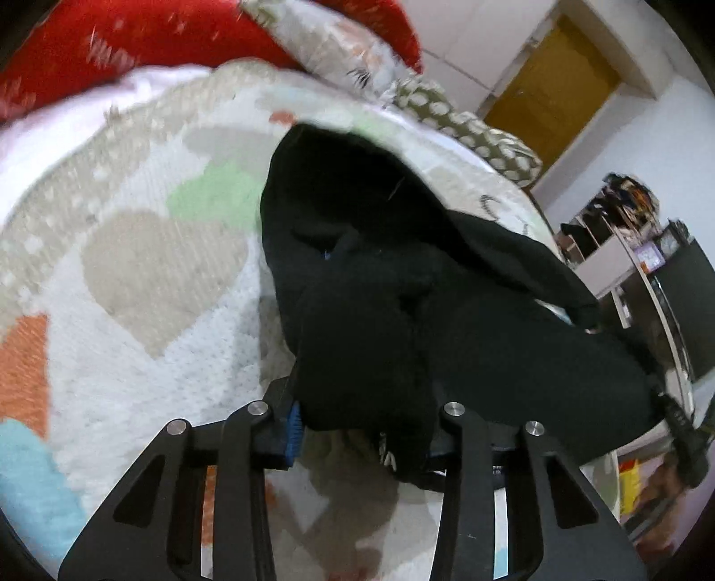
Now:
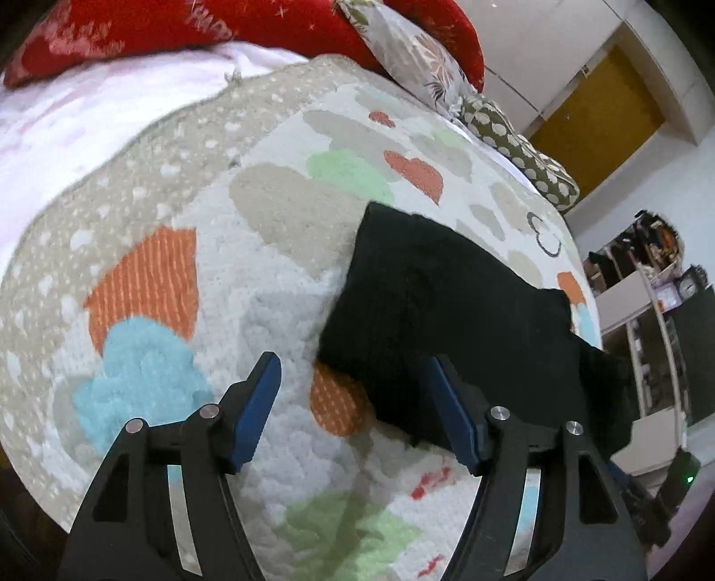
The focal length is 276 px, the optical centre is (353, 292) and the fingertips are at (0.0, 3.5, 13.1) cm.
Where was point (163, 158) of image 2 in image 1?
[30, 230]
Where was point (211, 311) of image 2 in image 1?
[62, 407]
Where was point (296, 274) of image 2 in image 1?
[134, 353]
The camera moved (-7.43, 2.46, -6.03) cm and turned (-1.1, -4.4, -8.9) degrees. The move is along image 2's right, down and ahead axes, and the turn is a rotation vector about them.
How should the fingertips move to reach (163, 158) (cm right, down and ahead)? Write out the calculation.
In image 1: (30, 230)
Lens distortion: too large to triangulate
Estimated depth ≈ 17.1 cm
Right of the camera ≈ -16.0 cm
Down from the camera ≈ -11.3 cm
Offset = (right, down, depth) - fingertips = (-16.0, -11.3, 17.1) - (0.0, 3.5, 13.1) = (-16.0, -14.8, 4.0) cm
Between the fingers? no
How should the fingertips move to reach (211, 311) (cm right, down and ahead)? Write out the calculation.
In image 1: (62, 407)
Lens distortion: too large to triangulate
Estimated depth ≈ 14.3 cm
Right of the camera ≈ -8.2 cm
Down from the camera ≈ 1.1 cm
Offset = (right, down, depth) - fingertips = (-8.2, 1.1, 14.3) - (0.0, 3.5, 13.1) = (-8.2, -2.4, 1.2) cm
Between the fingers? no
